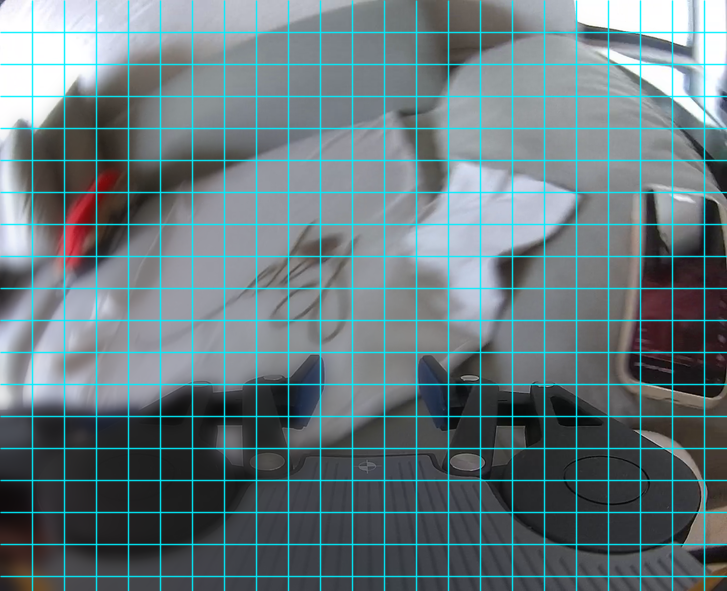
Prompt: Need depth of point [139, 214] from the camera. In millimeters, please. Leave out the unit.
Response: 665

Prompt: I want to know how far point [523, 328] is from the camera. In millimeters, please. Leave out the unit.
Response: 220

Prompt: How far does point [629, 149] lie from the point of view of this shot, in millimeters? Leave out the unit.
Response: 225

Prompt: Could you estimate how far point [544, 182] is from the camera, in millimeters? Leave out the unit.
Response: 262

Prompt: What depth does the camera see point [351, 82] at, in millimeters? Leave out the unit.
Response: 510

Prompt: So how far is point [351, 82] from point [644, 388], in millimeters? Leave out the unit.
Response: 590

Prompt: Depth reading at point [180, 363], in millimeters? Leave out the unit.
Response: 298

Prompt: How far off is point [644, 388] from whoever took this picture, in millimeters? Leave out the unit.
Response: 139

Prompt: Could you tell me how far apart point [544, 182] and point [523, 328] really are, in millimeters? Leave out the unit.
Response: 138

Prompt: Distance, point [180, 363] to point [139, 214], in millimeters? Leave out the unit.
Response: 581

